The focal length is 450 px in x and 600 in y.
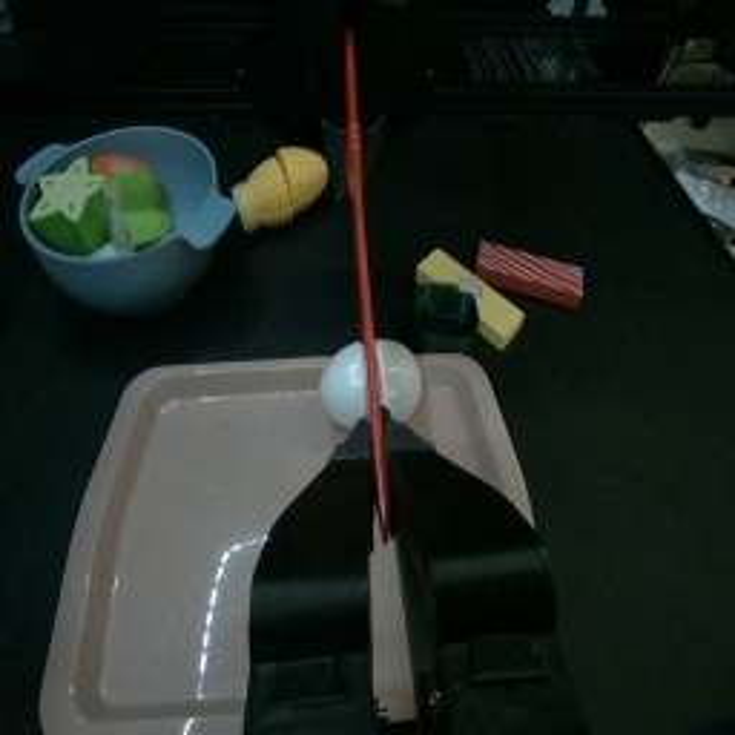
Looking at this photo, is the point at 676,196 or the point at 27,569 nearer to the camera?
the point at 27,569

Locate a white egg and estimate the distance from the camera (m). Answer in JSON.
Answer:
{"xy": [345, 389], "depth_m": 0.251}

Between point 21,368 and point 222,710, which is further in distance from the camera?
point 21,368

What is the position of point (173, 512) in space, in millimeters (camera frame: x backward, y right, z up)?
(-246, -107, -59)

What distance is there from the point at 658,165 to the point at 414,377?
1.231 feet

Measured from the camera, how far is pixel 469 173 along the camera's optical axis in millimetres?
436

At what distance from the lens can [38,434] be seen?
0.276 m

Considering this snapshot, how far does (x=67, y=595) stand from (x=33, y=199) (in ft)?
0.747

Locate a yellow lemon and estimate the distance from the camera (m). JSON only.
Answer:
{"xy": [282, 188], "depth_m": 0.370}

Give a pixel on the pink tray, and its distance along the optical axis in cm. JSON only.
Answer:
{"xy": [205, 549], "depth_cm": 23.4}

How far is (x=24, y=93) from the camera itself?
0.495 meters

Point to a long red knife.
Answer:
(360,233)

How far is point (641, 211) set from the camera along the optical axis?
412mm

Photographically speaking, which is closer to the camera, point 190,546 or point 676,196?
point 190,546

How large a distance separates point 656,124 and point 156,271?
1.837 ft

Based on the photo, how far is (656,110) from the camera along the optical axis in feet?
1.715

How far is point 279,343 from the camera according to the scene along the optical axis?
0.318 m

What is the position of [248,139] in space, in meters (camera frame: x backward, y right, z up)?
(-0.479, -0.128, 0.185)

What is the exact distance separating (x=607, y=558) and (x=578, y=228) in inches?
9.34

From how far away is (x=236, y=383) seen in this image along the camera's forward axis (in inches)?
11.12

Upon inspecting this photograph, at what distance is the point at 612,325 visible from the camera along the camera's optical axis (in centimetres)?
32.9
